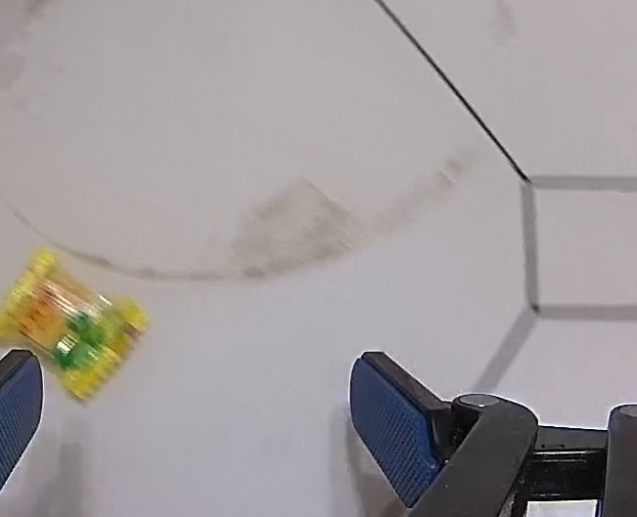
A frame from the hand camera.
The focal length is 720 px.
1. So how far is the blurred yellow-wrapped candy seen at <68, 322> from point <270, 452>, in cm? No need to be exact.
7 cm
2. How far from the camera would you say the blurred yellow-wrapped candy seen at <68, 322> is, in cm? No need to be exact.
20 cm
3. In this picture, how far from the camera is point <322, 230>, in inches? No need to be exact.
9 in
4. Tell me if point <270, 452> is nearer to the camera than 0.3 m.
yes
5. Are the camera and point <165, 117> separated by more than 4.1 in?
yes
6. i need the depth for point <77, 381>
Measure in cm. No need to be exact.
19 cm
